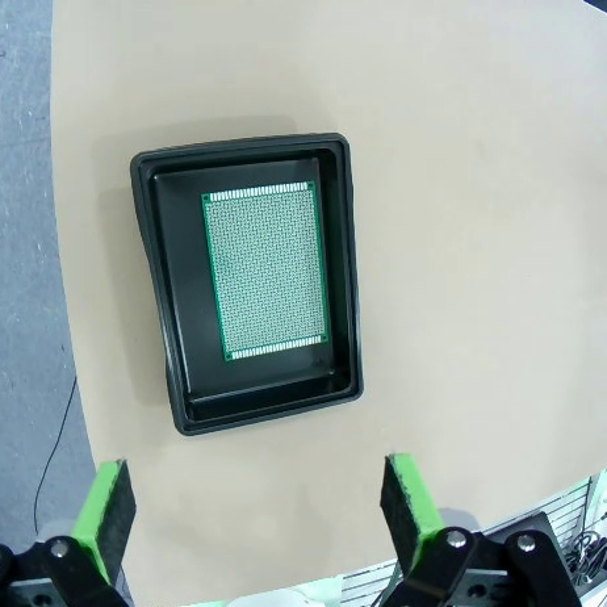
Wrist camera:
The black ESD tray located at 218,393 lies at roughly 34.5 centimeters from the camera.
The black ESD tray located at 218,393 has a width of 13.2 centimeters.
